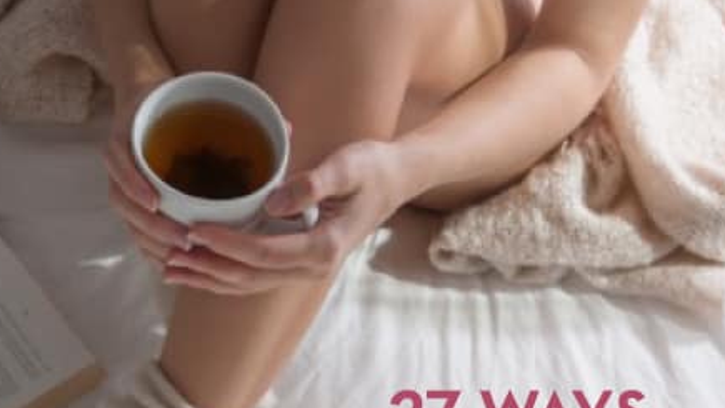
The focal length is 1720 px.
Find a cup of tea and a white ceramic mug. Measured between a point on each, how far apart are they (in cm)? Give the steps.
Cup of tea: pixel (214, 150), depth ~ 97.2 cm
White ceramic mug: pixel (212, 205), depth ~ 94.8 cm
Gap across the image ~ 3.3 cm
Depth gap = 97.2 - 94.8 = 2.4 cm
Distance = sqrt(gap across the image**2 + depth gap**2) = sqrt(3.3**2 + 2.4**2) = 4.1 cm
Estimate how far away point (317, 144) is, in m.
1.11
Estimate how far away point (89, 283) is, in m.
1.29
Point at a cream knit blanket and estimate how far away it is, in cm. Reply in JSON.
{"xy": [657, 135], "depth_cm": 124.4}
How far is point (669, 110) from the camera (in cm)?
128.1
